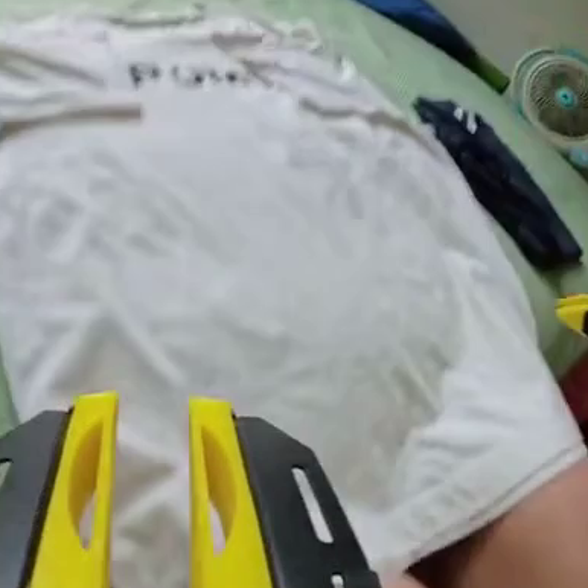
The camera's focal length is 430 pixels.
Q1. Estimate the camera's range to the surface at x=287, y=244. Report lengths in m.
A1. 0.377 metres

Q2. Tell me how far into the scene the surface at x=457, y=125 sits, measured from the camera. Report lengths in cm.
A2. 62.1 centimetres

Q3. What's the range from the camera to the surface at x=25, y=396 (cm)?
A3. 20.6 centimetres

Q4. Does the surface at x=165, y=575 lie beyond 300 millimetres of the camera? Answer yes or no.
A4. no

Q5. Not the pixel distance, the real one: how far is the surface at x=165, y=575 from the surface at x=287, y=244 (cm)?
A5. 27.6 centimetres

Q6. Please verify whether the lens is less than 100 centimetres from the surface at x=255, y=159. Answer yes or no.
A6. yes

